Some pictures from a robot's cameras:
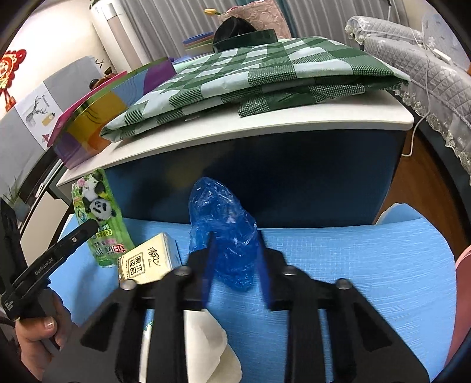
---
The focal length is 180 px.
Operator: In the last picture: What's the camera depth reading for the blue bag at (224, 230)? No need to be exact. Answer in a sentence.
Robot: It's 10cm away.
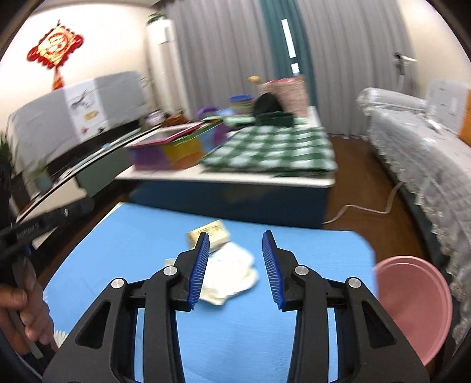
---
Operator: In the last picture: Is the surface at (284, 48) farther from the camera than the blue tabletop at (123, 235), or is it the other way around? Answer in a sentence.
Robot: That would be the surface at (284, 48).
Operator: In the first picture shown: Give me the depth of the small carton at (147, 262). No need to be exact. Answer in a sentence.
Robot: It's about 14cm away.
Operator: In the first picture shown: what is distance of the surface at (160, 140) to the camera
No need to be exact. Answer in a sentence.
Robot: The depth is 12cm.
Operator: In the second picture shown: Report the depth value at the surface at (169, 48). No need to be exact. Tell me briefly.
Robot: 144cm or so.
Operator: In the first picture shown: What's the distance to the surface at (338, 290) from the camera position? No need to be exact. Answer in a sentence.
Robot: I'd estimate 6cm.
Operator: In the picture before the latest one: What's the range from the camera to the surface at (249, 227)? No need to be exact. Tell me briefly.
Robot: 10cm.
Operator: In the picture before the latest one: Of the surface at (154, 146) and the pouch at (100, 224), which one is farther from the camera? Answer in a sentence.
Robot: The pouch at (100, 224) is the more distant one.
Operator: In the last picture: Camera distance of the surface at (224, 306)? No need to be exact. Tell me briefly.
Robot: About 22cm.
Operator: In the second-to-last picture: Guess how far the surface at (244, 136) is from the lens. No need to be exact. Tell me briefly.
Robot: Roughly 9cm.
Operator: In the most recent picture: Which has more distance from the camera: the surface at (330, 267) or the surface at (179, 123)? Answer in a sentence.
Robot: That would be the surface at (179, 123).
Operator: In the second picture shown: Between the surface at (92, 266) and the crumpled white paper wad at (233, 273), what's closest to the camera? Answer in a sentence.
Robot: That would be the crumpled white paper wad at (233, 273).
